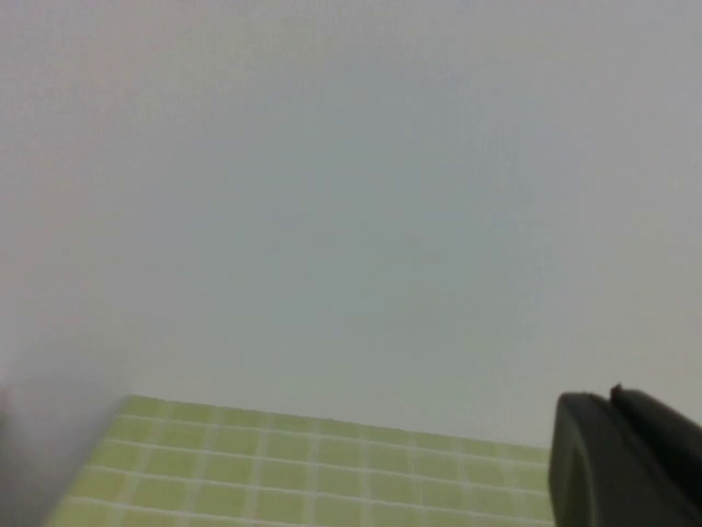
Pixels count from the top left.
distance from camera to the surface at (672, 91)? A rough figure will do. It's 546 millimeters away.
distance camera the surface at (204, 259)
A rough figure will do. The camera is 589 millimeters from the surface at (204, 259).
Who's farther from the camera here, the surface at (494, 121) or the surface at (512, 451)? Probably the surface at (512, 451).
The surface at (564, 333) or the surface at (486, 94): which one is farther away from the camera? The surface at (564, 333) is deeper.
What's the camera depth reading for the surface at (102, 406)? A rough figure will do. The surface at (102, 406) sits about 647 millimeters away.
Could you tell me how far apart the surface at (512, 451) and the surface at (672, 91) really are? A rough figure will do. It comes to 367 millimeters.
